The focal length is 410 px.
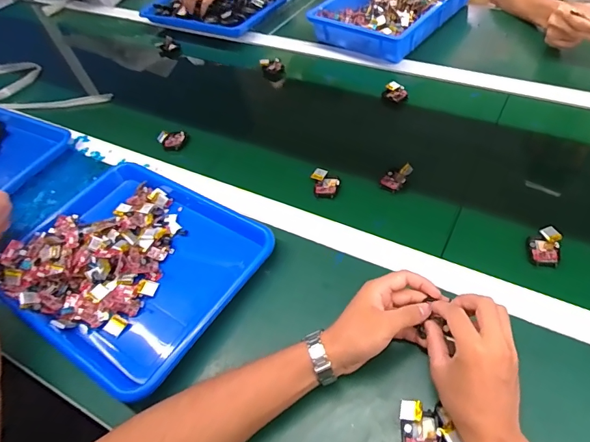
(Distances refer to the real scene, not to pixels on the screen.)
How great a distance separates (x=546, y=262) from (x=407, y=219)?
7.39 inches

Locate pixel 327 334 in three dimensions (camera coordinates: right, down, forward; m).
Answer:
(0.036, 0.115, 0.418)

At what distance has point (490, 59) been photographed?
78.7cm

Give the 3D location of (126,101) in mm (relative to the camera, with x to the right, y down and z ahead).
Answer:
(-667, -490, 1774)

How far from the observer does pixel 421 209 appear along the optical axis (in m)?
0.564

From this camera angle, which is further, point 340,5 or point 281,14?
point 281,14

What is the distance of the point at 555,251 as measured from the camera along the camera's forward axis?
0.468 meters

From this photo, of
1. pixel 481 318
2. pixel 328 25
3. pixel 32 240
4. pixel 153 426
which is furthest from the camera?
pixel 328 25

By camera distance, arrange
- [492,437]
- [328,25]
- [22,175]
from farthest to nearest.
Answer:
[328,25]
[22,175]
[492,437]

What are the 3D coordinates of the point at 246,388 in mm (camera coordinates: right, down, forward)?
(-42, 161, 409)

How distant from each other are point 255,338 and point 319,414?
0.120m

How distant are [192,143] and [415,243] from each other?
435 mm

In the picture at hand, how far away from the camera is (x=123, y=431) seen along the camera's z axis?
398mm

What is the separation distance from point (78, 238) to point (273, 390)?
36.7cm

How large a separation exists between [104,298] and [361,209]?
35.2 centimetres

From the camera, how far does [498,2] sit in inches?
33.50

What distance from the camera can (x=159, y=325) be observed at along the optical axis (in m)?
0.533

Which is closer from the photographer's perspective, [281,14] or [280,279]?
[280,279]

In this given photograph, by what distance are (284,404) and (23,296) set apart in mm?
359

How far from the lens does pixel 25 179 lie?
0.748 meters

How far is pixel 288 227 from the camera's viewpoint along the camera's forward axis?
33.56 inches

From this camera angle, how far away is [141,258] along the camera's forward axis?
0.575 m

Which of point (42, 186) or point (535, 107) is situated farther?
point (42, 186)
